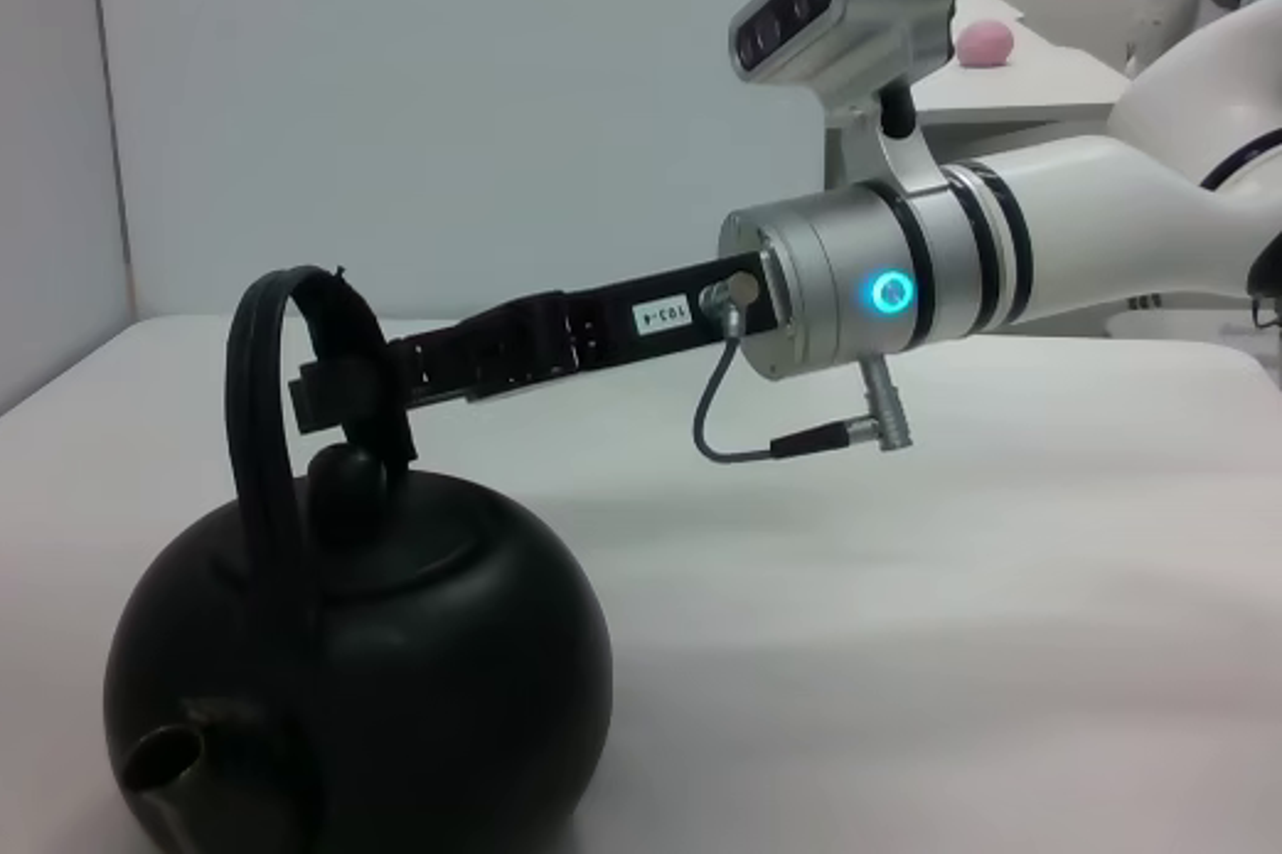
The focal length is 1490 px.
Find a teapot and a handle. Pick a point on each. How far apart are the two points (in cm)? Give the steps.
Teapot: pixel (360, 663), depth ≈ 34.9 cm
Handle: pixel (343, 331), depth ≈ 42.5 cm
Gap in the image plane ≈ 7.5 cm
Depth gap = 42.5 - 34.9 = 7.6 cm
Distance = sqrt(gap in the image plane^2 + depth gap^2) = sqrt(7.5^2 + 7.6^2) = 10.7 cm
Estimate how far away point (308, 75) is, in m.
0.835
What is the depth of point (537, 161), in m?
0.824
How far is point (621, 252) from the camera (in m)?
0.830
